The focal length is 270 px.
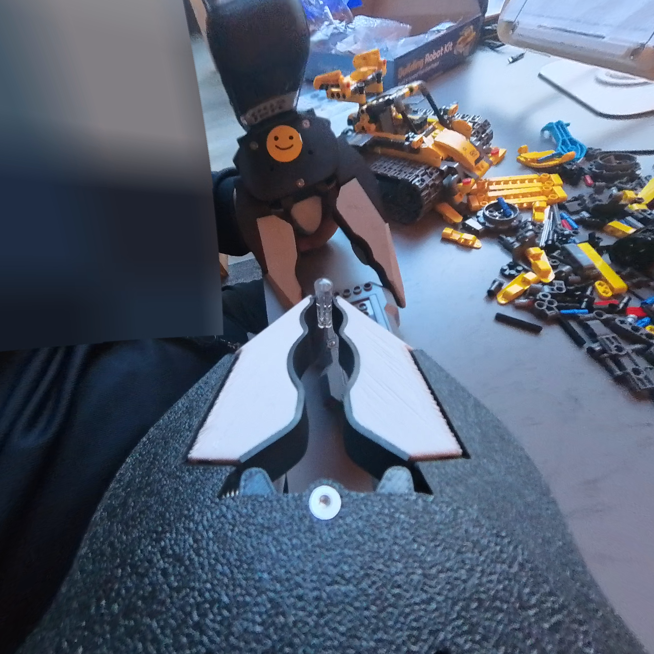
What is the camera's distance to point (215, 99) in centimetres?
298.9

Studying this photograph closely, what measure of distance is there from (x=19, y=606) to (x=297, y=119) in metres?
0.32

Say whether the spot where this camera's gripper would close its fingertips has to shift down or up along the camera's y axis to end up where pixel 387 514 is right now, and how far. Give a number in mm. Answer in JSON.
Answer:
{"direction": "down", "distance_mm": 48}

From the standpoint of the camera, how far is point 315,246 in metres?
0.28

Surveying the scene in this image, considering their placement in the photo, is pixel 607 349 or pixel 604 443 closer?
pixel 604 443

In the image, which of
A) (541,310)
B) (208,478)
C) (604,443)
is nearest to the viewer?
(208,478)

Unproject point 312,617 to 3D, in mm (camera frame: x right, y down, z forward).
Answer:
(-2, 41, 39)

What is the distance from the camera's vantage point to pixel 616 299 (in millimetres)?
210

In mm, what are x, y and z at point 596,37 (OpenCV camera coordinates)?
(318, -342, 324)

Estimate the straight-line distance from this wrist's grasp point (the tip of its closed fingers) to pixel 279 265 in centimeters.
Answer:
6.7

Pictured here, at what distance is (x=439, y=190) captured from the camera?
0.926 ft

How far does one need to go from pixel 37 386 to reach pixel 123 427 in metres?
0.05

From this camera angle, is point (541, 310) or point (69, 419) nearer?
point (69, 419)

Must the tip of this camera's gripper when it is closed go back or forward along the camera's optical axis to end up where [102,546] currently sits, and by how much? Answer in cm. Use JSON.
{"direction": "back", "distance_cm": 10.4}

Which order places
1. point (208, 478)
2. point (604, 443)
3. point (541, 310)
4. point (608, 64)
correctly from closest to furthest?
point (208, 478) < point (604, 443) < point (541, 310) < point (608, 64)

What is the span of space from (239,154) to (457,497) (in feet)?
0.76

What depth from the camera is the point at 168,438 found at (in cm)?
6.7

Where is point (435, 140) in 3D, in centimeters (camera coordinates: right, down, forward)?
(11.2, -19.2, 28.3)

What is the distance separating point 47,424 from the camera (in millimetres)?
156

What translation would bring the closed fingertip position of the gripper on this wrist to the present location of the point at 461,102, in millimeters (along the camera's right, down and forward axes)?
(228, -365, 310)

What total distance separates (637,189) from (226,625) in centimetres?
43.4

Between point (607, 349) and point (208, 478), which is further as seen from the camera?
point (607, 349)

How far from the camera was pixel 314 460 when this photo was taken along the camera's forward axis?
7.11 inches

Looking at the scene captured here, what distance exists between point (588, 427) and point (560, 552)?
16.7 centimetres

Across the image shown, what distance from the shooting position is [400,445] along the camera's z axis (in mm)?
66

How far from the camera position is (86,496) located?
0.512 feet

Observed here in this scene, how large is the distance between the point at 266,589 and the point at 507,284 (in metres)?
0.27
